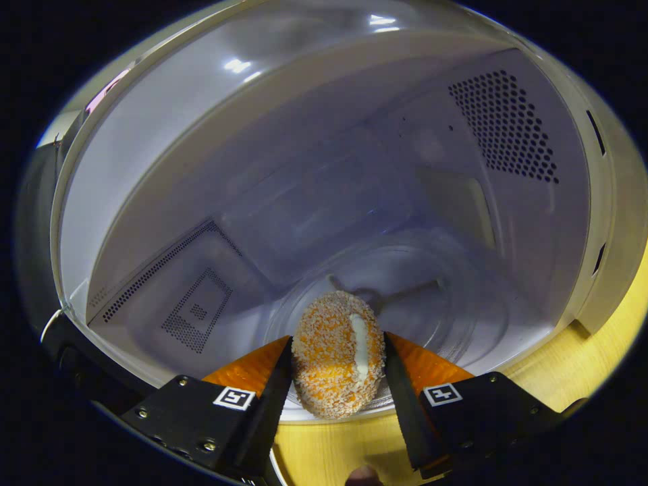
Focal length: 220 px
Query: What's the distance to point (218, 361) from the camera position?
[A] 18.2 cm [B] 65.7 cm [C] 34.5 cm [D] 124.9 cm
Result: A
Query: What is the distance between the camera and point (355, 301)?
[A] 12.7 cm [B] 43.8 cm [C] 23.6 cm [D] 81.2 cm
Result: A
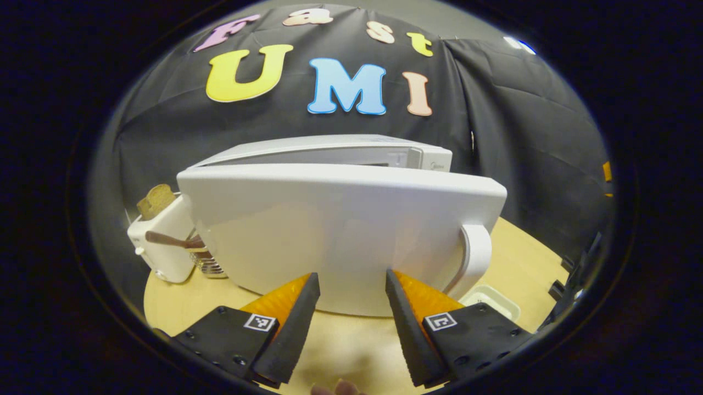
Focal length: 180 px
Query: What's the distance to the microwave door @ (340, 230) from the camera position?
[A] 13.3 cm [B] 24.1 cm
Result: A
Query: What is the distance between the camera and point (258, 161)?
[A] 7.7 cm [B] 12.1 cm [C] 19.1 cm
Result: C
